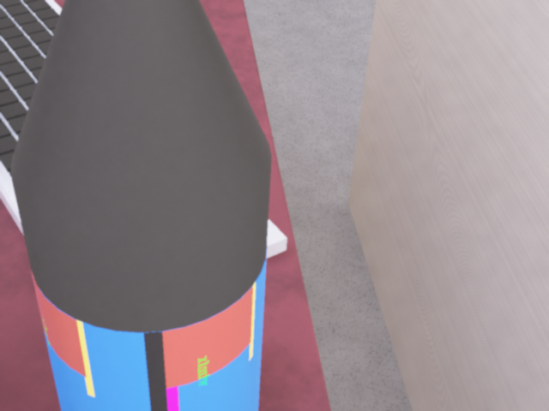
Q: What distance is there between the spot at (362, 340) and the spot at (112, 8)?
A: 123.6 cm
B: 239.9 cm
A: A
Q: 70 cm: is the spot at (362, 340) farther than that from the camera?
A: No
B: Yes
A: B
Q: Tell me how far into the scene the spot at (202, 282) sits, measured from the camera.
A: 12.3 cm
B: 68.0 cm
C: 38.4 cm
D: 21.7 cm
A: D
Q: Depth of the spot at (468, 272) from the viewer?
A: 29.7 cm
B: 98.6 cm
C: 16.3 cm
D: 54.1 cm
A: B
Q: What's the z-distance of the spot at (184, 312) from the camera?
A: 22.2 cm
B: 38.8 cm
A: A
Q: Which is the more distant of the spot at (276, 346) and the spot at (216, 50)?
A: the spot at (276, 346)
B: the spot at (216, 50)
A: A
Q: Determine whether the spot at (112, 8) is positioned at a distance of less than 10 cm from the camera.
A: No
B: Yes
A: A
